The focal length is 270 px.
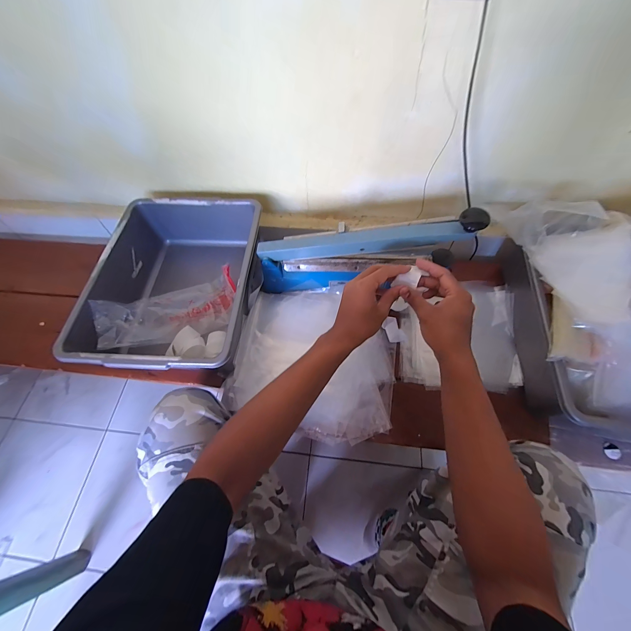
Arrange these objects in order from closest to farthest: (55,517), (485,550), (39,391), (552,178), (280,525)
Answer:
(485,550) < (280,525) < (552,178) < (55,517) < (39,391)

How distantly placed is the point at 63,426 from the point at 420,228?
1117mm

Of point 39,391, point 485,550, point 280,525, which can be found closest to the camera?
point 485,550

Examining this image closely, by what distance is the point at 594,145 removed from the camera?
466 millimetres

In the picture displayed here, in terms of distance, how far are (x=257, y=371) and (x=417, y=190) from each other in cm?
51.3

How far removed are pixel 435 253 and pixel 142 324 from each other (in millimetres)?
623

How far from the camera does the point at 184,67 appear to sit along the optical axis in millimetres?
457

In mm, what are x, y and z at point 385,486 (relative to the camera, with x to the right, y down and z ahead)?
(175, 430, 671)

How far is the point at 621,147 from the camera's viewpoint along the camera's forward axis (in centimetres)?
45.9

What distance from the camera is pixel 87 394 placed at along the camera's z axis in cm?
83.6

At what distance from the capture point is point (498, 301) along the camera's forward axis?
0.582 metres

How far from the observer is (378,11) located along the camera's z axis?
35.8 centimetres

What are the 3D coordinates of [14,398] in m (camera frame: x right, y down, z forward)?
(-0.945, 0.259, 0.839)

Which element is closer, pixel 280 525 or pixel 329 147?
pixel 280 525

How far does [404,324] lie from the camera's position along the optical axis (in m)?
0.572

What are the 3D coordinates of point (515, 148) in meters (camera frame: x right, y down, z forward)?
(0.372, -0.311, 0.498)

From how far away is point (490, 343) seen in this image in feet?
1.810

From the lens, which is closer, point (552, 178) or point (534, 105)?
point (534, 105)

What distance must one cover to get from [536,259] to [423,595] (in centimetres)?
54.9

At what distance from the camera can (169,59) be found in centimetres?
44.6

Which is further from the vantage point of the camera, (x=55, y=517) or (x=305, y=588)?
(x=55, y=517)

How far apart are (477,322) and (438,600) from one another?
1.519 ft

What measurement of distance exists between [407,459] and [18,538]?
1.008 m
